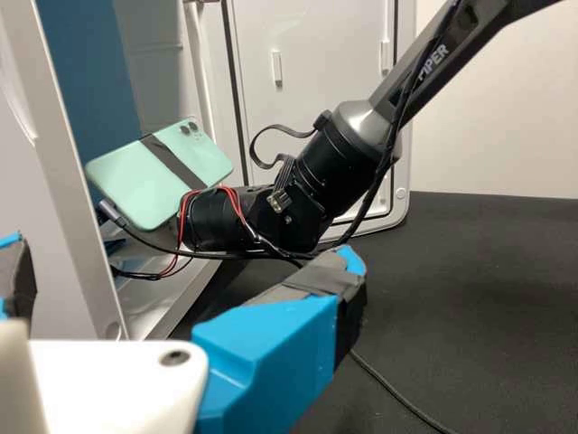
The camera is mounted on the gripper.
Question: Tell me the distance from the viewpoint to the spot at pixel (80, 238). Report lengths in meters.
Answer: I'd say 0.28 meters.

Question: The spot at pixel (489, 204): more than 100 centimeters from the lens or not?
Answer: No

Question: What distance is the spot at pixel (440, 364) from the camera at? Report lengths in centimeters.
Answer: The depth is 34 centimeters.

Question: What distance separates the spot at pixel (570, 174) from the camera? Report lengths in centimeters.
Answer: Around 62 centimeters.

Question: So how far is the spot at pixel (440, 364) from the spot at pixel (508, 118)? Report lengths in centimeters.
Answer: roughly 45 centimeters

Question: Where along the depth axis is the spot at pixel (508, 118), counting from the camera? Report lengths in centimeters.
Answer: Approximately 62 centimeters.

